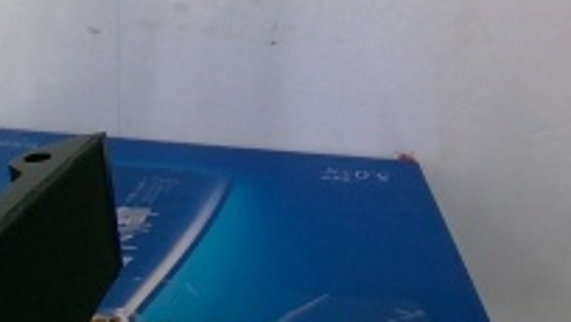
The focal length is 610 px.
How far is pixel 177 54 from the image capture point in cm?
31.1

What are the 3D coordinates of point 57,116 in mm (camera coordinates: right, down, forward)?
(-118, -23, 324)

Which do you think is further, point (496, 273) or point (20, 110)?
point (496, 273)

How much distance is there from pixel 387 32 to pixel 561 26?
0.089 m

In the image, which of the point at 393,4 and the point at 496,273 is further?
the point at 496,273

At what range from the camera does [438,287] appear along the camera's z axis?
0.656ft

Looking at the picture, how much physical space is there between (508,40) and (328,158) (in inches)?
4.34

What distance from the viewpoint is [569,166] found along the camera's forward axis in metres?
0.325

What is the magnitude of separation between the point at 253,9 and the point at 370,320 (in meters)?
0.178

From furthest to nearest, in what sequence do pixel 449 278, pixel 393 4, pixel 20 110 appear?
pixel 20 110 → pixel 393 4 → pixel 449 278

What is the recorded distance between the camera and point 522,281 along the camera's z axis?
1.148ft

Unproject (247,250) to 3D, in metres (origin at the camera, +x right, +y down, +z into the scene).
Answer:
(-0.013, 0.031, 0.216)

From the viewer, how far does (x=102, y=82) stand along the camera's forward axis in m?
0.317

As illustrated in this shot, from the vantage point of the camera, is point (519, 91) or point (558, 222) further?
point (558, 222)

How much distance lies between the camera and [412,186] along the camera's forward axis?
0.288 meters

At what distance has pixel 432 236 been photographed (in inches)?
9.27

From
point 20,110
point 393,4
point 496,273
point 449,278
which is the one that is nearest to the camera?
point 449,278

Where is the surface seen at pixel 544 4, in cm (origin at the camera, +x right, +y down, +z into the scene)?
(13.1, -7.9, 29.5)

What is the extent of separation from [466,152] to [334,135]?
0.072 metres

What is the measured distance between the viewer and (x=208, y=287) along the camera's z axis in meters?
0.191

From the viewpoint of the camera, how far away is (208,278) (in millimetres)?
196

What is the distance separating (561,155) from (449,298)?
0.170 metres
